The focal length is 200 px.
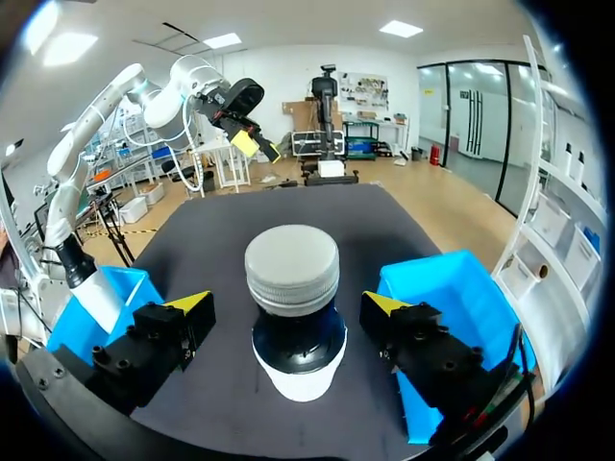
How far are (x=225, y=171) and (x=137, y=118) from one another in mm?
2877

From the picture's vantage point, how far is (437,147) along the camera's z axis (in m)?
3.19

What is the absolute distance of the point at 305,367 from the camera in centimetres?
9.3

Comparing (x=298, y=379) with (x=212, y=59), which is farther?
(x=212, y=59)

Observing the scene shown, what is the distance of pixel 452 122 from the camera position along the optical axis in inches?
109.48

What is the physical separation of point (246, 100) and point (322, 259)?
36.1 cm

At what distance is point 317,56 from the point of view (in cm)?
304.8

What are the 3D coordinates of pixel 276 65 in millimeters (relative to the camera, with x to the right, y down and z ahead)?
(-402, -3178, 3134)

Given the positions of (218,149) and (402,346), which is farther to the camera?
(218,149)

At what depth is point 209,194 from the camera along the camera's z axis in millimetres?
2649

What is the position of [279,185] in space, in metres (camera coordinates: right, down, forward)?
(-0.235, -0.529, 2.735)

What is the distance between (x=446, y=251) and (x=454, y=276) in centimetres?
153.6

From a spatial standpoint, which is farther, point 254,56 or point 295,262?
point 254,56

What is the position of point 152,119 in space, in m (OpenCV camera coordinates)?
(-0.335, -0.245, 0.337)

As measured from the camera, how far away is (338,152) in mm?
3426

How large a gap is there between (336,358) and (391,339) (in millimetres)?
56

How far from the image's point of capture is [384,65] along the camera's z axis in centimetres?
310.6

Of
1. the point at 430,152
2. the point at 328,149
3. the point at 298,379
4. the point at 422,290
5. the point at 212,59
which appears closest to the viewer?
the point at 298,379

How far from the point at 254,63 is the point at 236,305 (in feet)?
14.55

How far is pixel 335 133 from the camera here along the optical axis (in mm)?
3264

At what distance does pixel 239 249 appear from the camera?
398 millimetres

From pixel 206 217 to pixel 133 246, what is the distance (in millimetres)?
1949

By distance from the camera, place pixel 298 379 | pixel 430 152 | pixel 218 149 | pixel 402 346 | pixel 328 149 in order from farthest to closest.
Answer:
pixel 430 152
pixel 328 149
pixel 218 149
pixel 298 379
pixel 402 346
